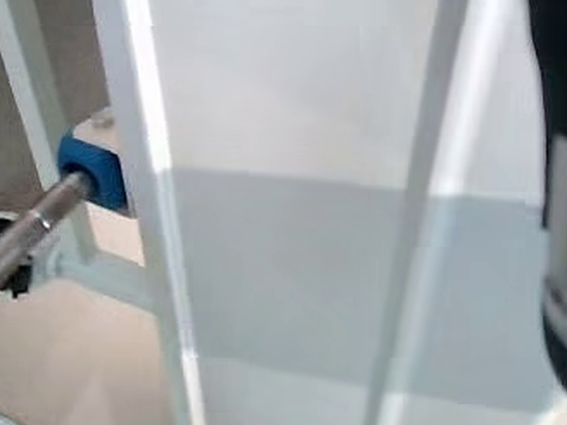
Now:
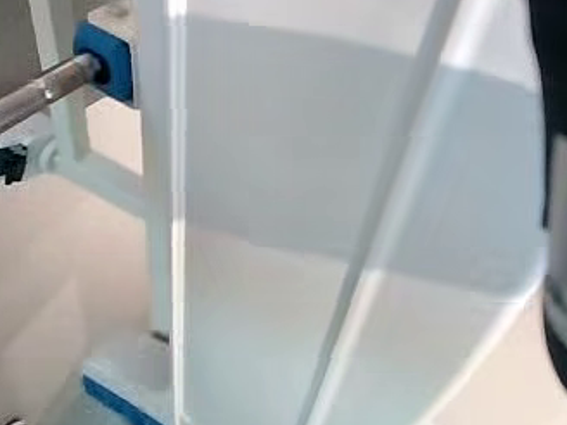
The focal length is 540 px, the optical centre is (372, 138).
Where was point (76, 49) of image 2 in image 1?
[67, 163]
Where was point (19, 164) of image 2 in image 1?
[25, 277]
